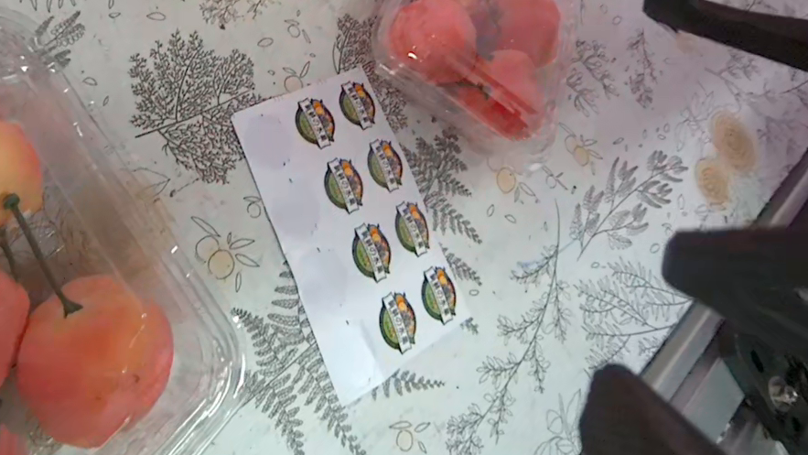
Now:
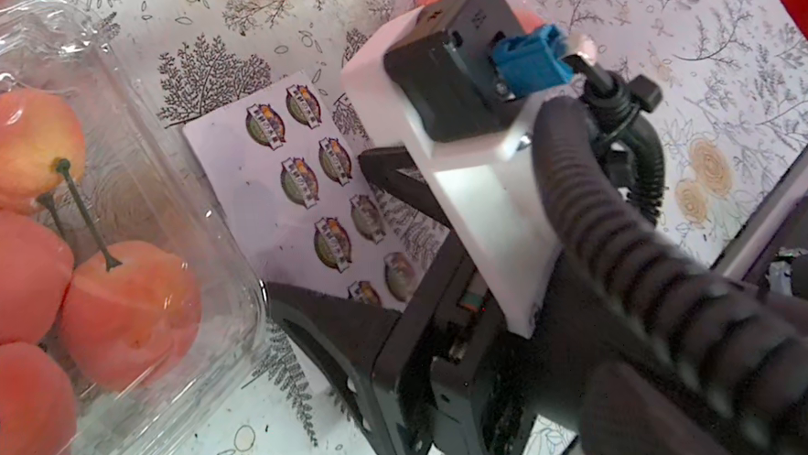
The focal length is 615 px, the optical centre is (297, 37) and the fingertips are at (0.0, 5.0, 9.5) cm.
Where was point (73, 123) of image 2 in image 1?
[25, 148]
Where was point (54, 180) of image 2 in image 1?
[2, 217]
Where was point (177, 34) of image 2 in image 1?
[148, 32]
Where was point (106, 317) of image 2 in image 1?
[64, 367]
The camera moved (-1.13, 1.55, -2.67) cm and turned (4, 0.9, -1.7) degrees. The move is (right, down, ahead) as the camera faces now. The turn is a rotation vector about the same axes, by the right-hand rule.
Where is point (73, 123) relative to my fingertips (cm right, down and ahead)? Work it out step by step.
In image 1: (25, 148)
Lens distortion: small
Corrected for the turn = (25, 148) rotated by (-4, -0.9, 1.7) degrees = (5, 185)
Shift in x = 5 - 73 = -68 px
Pixels from centre = 5 - 297 = -292 px
Depth = (focal length * move right - pixels from centre * move ahead) / shift = (615 * (-1.13) - (-292) * (-2.67)) / (-68) = (-694.95 - 779.64) / (-68) = -1474.59 / (-68) = 21.7 cm
Right of the camera ≈ -7.9 cm
Down from the camera ≈ 2.8 cm
Offset = (right, down, depth) - fingertips = (-7.9, 2.8, 21.7) - (0.0, 5.0, 9.5) = (-7.9, -2.2, 12.2) cm
Between the fingers? no
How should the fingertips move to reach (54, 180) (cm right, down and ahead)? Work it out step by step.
In image 1: (2, 217)
Lens distortion: small
Corrected for the turn = (2, 217) rotated by (-4, -0.9, 1.7) degrees = (-23, 257)
Shift in x = -23 - 54 = -77 px
Pixels from centre = -23 - 297 = -320 px
Depth = (focal length * move right - pixels from centre * move ahead) / shift = (615 * (-1.13) - (-320) * (-2.67)) / (-77) = (-694.95 - 854.4) / (-77) = -1549.35 / (-77) = 20.1 cm
Right of the camera ≈ -7.9 cm
Down from the camera ≈ 4.4 cm
Offset = (right, down, depth) - fingertips = (-7.9, 4.4, 20.1) - (0.0, 5.0, 9.5) = (-7.9, -0.6, 10.6) cm
Between the fingers? no
